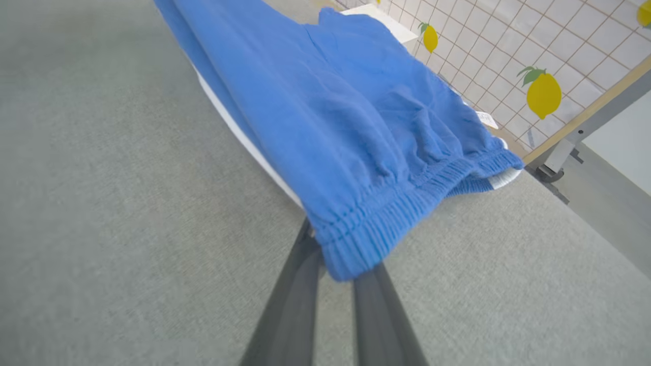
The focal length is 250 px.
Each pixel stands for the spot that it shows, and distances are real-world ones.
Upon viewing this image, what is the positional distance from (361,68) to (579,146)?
792mm

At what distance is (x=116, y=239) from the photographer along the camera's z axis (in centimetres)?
16.5

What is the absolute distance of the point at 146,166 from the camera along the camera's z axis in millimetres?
191

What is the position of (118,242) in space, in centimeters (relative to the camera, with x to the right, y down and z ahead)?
(-13.8, 4.0, 16.4)

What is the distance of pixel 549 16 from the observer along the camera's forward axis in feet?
1.631

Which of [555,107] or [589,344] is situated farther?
[555,107]

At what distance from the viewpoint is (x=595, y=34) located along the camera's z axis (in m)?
0.455

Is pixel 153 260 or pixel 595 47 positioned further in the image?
pixel 595 47

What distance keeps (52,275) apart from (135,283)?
58 millimetres

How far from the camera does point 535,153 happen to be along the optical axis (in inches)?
25.53

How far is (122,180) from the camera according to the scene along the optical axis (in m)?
0.185

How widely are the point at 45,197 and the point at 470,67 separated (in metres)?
0.848

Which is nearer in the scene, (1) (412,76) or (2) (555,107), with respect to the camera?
(1) (412,76)

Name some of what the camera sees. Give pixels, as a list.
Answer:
- label (486, 119)
- gathered waistband (386, 223)

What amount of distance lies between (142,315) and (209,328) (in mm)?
42

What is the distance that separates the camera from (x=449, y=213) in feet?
0.664

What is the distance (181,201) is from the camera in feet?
0.593

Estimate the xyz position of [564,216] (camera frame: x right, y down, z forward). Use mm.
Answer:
(220, 32, 225)
